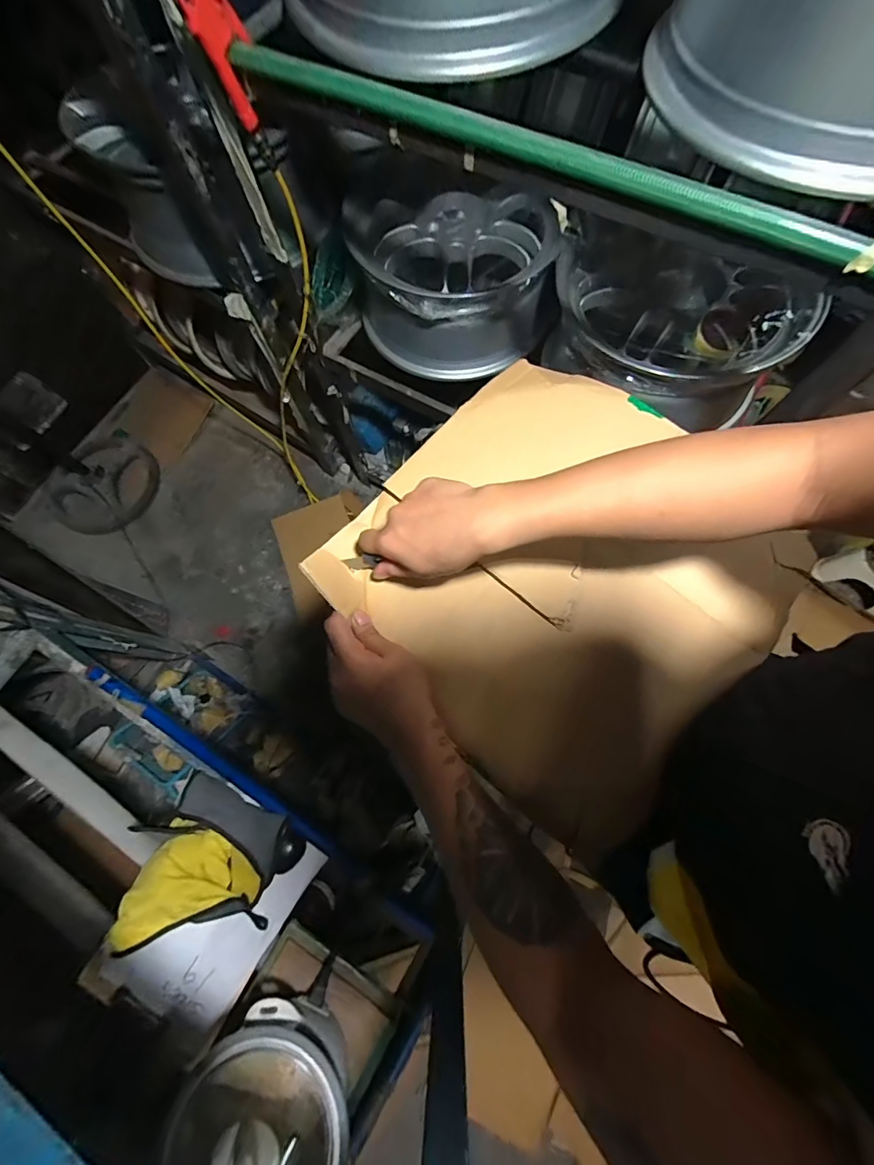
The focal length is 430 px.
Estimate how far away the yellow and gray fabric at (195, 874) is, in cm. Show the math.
Edges: (109, 953), (258, 807)
Real size ≈ 33.2 cm
Size in pixels = √((258 − 109)² + (953 − 807)²) = 209 px
Distance = focal length × real size / size in pixels = 430 × 33.2 / 209 = 68.3 cm
